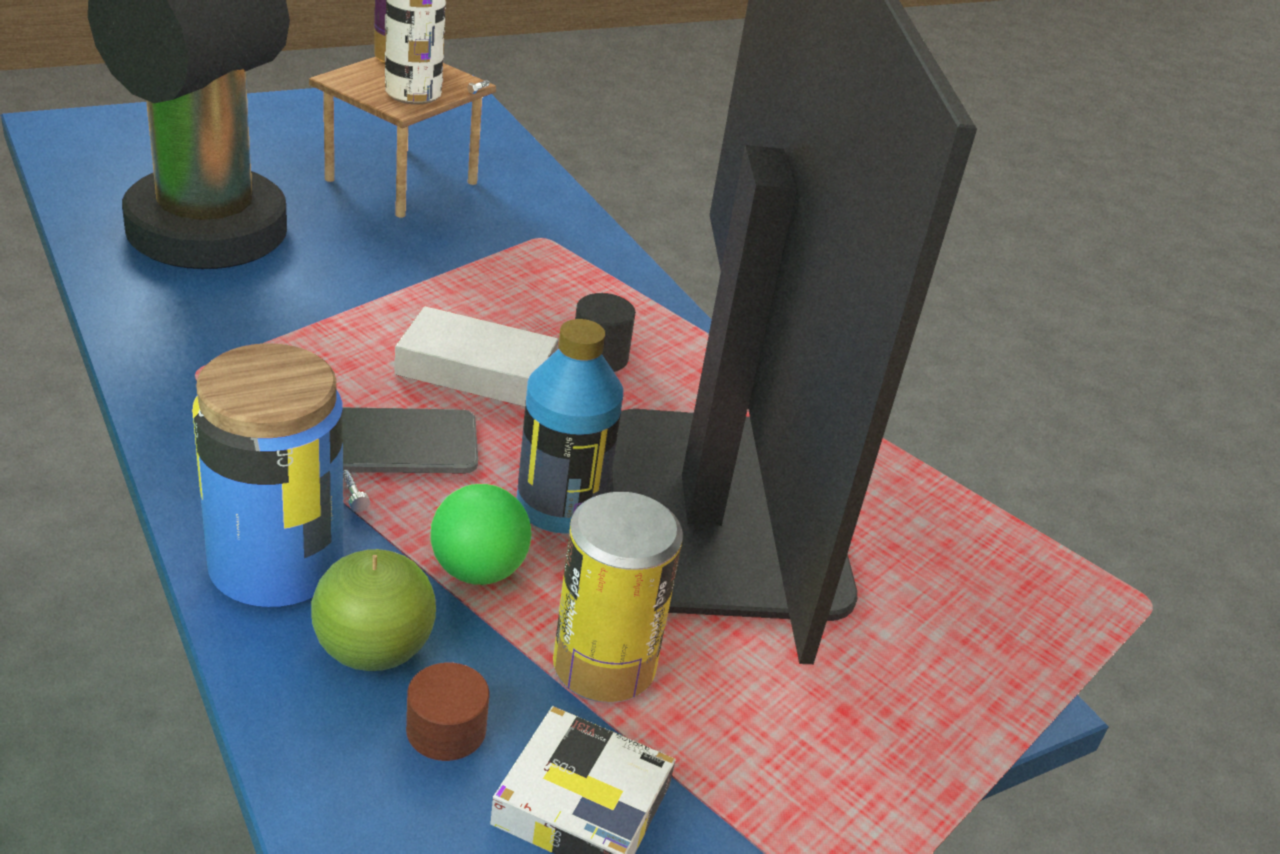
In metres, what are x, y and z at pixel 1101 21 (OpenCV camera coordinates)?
(1.593, -1.399, 4.507)

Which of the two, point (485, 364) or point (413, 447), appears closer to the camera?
point (413, 447)

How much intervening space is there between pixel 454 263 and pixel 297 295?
15.1cm

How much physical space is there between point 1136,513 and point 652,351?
146.6 cm

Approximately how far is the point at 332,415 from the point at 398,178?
20.04 inches

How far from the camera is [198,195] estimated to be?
112.8cm

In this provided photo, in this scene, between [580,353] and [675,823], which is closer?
[675,823]

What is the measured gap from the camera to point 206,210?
44.85 inches

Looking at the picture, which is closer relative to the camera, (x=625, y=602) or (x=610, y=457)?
(x=625, y=602)

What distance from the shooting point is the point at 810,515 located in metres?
0.70

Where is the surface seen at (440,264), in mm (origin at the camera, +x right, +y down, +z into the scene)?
(-184, -150, 1203)

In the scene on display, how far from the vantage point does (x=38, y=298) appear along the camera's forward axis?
2382 mm

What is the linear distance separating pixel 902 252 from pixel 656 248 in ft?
7.46

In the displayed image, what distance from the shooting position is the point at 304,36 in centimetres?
341.3

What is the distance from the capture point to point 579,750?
74.7cm

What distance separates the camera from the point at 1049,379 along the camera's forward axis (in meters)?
2.61

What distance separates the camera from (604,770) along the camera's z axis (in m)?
0.74

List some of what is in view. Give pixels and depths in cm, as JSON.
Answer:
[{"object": "bolt", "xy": [357, 497], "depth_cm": 91.0}, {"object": "jar", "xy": [270, 472], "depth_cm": 76.6}]
